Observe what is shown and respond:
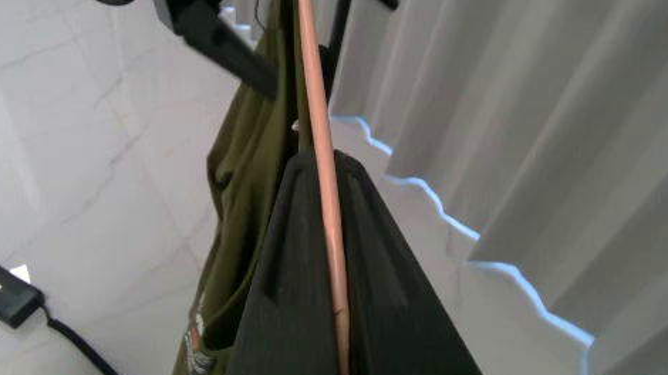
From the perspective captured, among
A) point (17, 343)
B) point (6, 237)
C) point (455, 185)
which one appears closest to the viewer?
point (17, 343)

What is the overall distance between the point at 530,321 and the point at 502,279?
0.477ft

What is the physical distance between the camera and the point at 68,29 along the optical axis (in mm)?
2054

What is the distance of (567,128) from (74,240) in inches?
53.23

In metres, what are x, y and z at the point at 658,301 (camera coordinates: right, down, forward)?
(0.731, 0.258, 1.119)

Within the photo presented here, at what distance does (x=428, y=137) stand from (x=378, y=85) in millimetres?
297

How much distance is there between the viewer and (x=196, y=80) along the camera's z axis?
1941 mm

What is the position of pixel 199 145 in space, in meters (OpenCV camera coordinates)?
(-0.496, -0.156, 1.649)

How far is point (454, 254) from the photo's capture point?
1.513 metres

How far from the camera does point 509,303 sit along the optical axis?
1.421m

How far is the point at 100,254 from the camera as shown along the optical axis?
1.249m

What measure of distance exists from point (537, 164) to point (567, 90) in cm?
20.5

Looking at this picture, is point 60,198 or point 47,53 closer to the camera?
point 60,198

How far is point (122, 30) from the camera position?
2.127 m

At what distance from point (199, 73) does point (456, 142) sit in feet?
3.775

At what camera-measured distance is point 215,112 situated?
1.799m

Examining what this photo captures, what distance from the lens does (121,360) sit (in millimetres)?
1063

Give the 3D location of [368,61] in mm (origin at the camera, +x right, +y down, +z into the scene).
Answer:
(126, -471, 1722)

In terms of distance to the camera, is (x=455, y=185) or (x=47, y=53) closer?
(x=455, y=185)

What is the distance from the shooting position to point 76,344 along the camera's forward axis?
1.056 m

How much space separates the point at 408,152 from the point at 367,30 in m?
0.461

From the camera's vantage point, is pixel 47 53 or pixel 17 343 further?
pixel 47 53

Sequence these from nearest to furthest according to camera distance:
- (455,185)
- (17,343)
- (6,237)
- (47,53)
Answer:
(17,343), (6,237), (455,185), (47,53)
